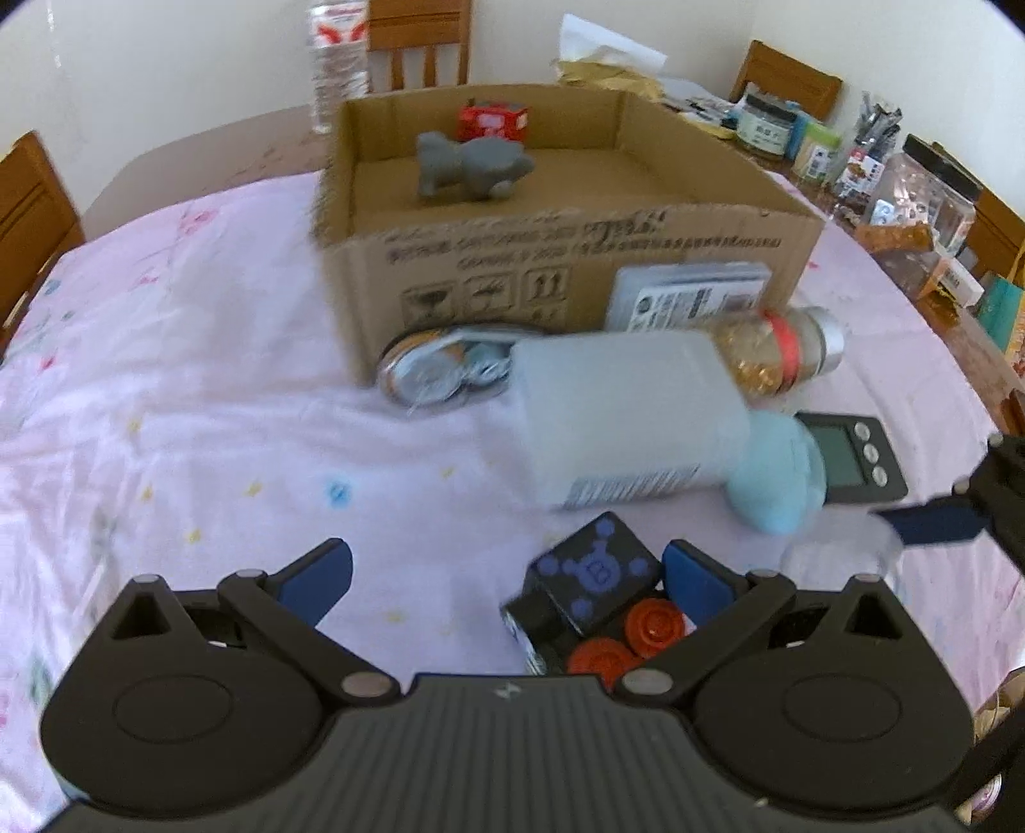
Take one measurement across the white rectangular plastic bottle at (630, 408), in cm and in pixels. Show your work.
True size ≈ 6.3 cm
Edges: (621, 333), (642, 497)
Size in pixels = √((642 - 621)² + (497 - 333)²) = 165 px
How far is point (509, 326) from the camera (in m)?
0.193
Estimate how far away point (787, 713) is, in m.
0.047
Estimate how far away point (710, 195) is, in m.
0.285
